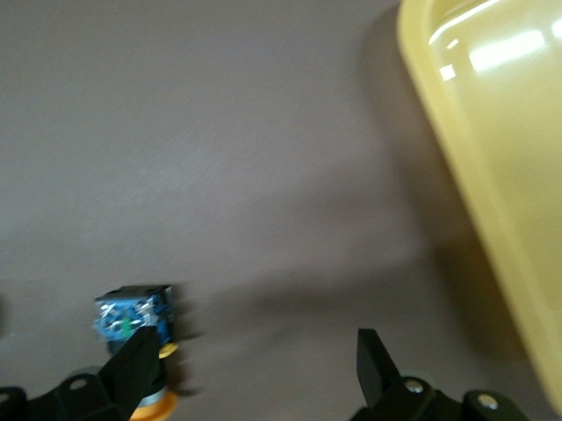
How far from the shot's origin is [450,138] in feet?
0.55

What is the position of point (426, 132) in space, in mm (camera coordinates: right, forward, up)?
(82, 195, 46)

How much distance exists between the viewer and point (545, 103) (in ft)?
0.62

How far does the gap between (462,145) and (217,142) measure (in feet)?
0.44

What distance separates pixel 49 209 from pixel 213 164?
0.12m

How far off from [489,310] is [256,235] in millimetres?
146

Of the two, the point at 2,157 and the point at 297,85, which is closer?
the point at 297,85

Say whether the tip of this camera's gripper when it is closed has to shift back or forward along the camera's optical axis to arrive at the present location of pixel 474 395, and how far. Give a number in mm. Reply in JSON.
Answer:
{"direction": "back", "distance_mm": 65}

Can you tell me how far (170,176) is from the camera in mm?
212

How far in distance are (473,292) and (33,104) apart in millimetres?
297

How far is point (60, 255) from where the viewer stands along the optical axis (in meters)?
0.22

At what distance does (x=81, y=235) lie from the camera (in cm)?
22.0

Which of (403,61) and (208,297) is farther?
(208,297)

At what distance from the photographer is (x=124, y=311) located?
0.644ft

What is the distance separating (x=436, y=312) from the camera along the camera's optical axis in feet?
0.67

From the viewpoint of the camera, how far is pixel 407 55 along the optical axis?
0.547 feet

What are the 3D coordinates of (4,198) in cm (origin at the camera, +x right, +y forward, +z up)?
(-18.5, 22.3, 0.9)

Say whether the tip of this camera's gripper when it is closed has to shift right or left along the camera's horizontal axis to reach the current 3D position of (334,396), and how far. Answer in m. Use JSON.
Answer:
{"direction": "right", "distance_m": 0.043}

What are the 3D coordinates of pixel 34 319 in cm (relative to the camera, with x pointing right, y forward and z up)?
(-16.8, 22.8, -7.3)

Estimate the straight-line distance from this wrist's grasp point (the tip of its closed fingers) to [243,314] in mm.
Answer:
53

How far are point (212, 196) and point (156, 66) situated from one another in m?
0.09

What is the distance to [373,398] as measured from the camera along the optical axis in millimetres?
119

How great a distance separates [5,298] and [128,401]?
0.17 meters

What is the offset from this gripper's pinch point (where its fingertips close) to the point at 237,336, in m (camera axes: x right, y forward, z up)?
(-0.018, 0.052, -0.020)
